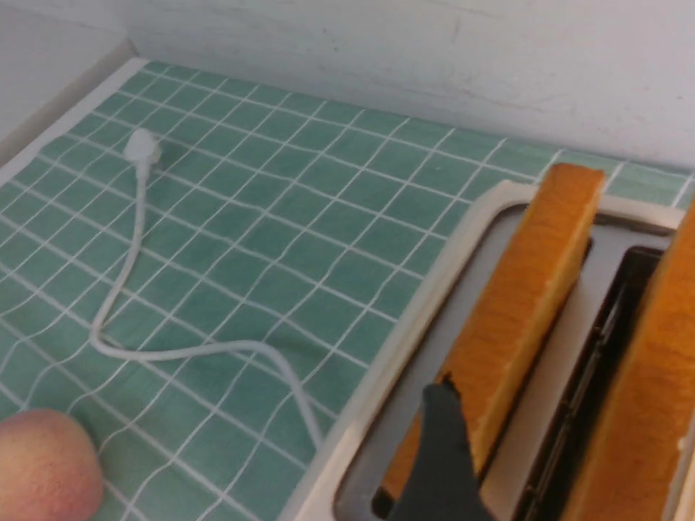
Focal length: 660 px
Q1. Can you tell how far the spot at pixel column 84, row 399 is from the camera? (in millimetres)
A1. 497 millimetres

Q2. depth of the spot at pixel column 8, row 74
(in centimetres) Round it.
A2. 96 centimetres

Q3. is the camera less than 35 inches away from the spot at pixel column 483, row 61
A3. yes

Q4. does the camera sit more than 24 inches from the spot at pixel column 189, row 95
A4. yes

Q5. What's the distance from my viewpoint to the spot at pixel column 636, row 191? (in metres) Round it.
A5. 0.48 metres

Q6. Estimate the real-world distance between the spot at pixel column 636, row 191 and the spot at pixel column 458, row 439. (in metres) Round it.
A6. 0.44 metres

